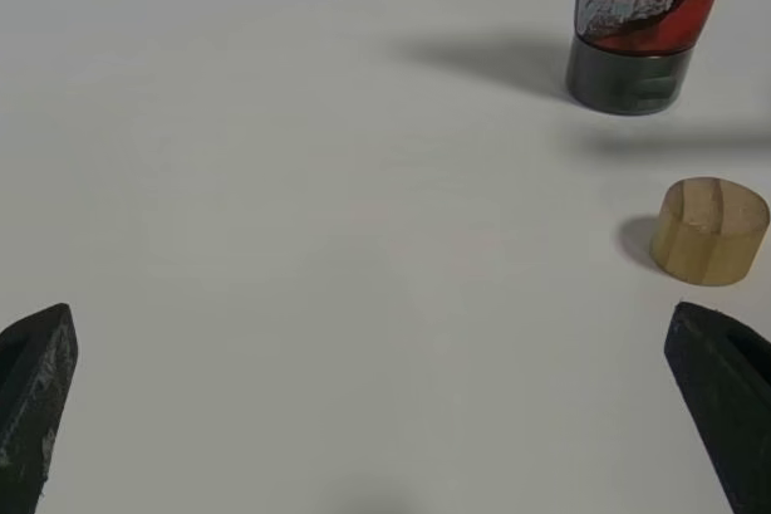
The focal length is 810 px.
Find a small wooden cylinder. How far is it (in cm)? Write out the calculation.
Pixel: (712, 226)
Endpoints: (692, 283), (726, 181)
Span in the image = √((726 - 692)² + (283 - 181)²) = 108 px
Real span ≈ 3.5 cm
Distance from the camera = focal length · real span / span in the image = 810 · 3.5 / 108 = 26.2 cm
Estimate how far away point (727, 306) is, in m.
0.252
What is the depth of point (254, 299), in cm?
26.3
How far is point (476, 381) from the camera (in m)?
0.234
